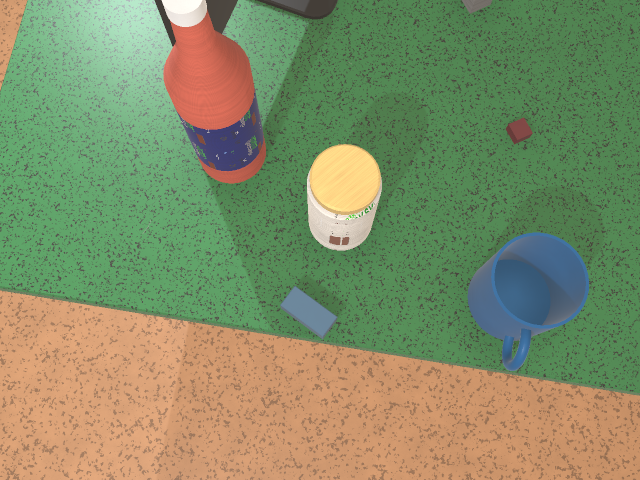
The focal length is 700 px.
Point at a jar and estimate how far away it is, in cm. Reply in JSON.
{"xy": [343, 196], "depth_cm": 62.4}
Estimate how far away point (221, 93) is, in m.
0.588
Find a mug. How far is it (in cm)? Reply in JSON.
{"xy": [528, 291], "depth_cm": 74.7}
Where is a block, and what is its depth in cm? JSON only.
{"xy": [519, 130], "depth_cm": 78.2}
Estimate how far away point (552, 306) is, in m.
0.735
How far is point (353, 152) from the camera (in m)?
0.634
